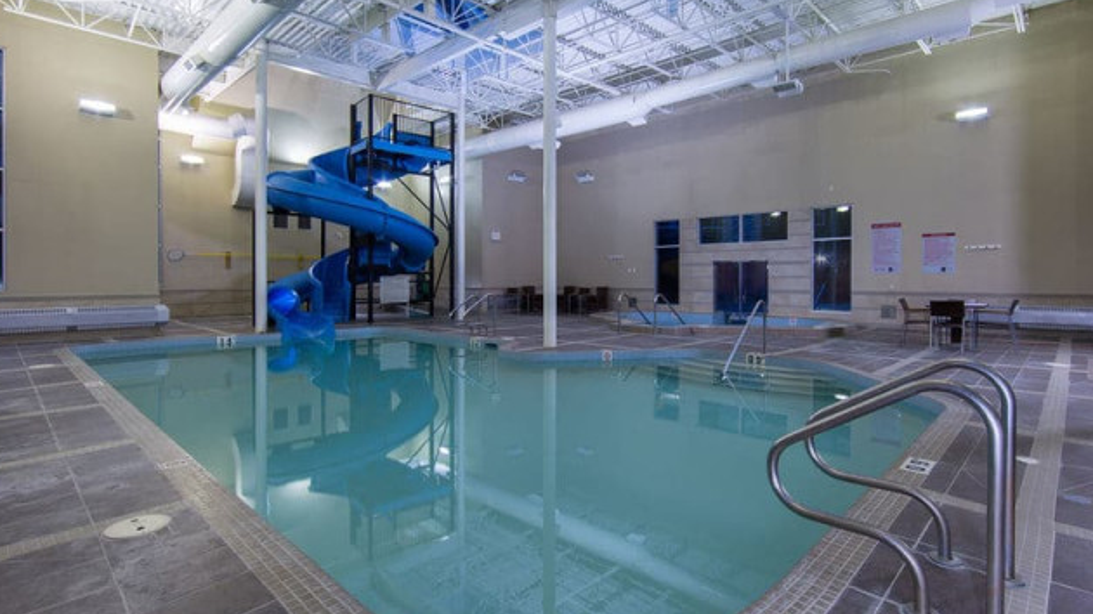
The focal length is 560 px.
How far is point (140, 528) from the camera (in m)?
2.434
